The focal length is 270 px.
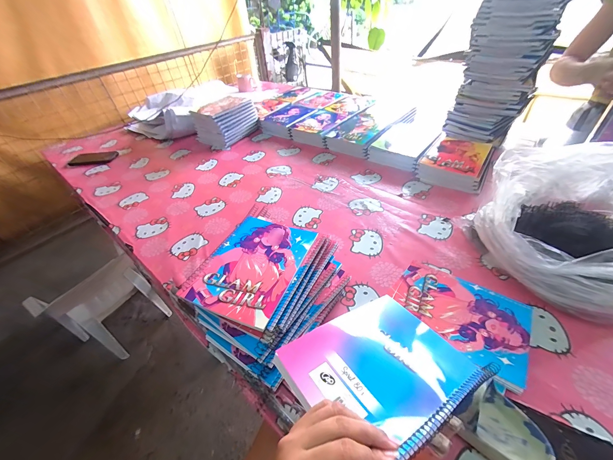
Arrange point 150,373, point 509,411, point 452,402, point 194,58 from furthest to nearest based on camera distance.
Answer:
point 194,58 > point 150,373 > point 509,411 > point 452,402

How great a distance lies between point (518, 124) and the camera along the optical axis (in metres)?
1.45

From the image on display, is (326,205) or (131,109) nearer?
(326,205)

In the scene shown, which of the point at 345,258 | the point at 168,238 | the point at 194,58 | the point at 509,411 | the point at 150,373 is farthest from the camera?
the point at 194,58

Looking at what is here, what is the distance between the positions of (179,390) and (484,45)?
5.709 ft

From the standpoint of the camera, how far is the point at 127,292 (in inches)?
48.05

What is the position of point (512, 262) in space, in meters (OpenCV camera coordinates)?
(0.350, 0.056, 0.453)

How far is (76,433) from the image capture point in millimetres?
1224

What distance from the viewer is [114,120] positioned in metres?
1.36

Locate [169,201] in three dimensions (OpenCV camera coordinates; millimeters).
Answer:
(-406, -84, 788)

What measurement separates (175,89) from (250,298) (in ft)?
5.17

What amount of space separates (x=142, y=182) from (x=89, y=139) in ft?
1.75

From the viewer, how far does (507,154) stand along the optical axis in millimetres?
481

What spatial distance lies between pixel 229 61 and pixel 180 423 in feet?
6.46

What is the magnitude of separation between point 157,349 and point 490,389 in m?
1.49

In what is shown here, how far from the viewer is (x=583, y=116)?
95.4 cm

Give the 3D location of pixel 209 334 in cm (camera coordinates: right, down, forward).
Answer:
(-15.7, 17.0, 43.1)

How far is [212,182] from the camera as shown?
83.5cm

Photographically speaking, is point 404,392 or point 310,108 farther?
point 310,108

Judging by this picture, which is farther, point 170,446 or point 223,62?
point 223,62

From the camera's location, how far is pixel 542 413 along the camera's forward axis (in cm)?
34.4

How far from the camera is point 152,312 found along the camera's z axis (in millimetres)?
1498

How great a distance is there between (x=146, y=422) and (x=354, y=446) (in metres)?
1.45
